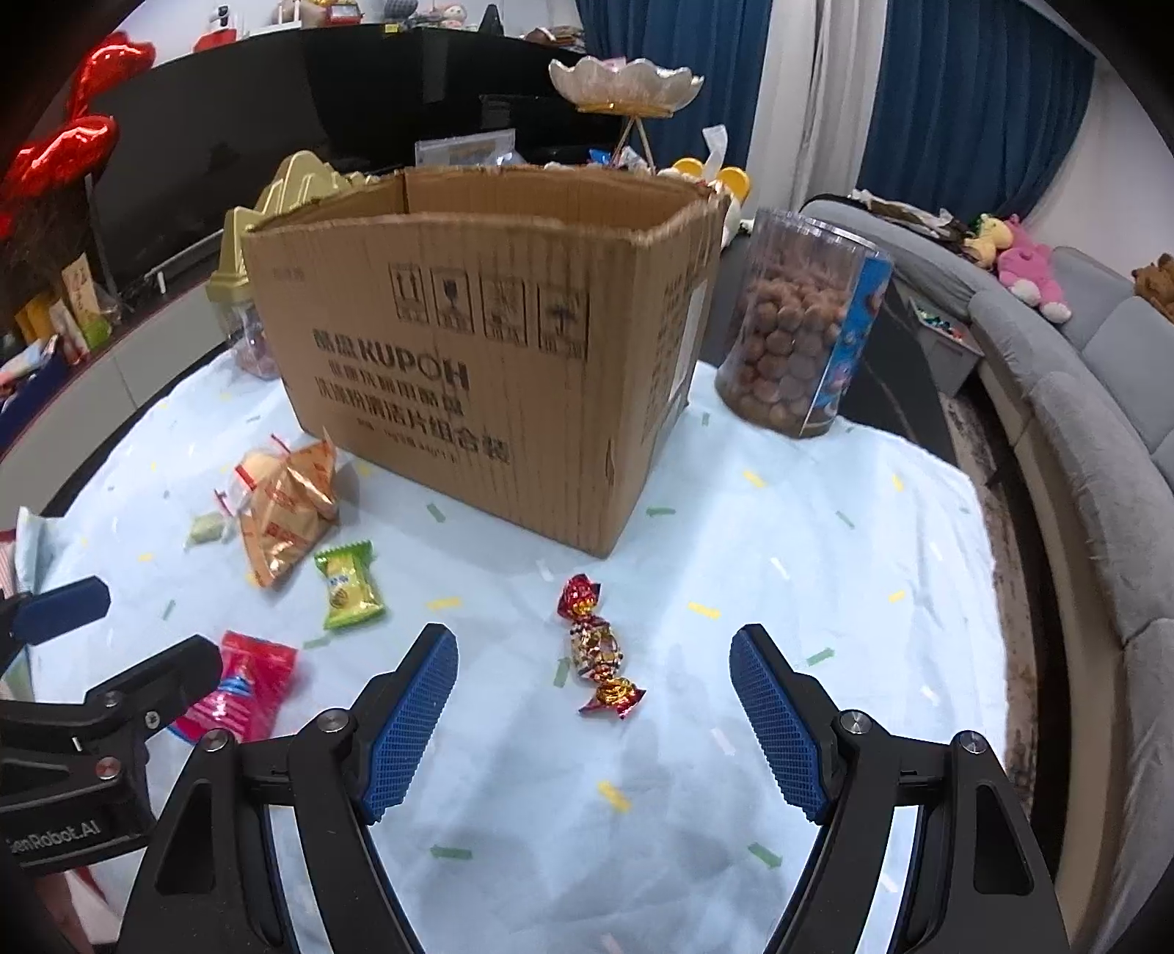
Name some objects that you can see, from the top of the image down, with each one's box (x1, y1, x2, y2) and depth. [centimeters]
- cardboard box: [244, 167, 726, 556], 14.3 cm
- clear plastic jar: [716, 210, 892, 437], 22.7 cm
- clear plastic jar: [216, 300, 280, 380], 28.1 cm
- brown snack packet: [239, 437, 337, 587], 18.9 cm
- green wrapped candy: [315, 540, 386, 630], 18.2 cm
- red wrapped candy: [557, 574, 645, 719], 16.9 cm
- pink candy packet: [169, 631, 297, 744], 14.0 cm

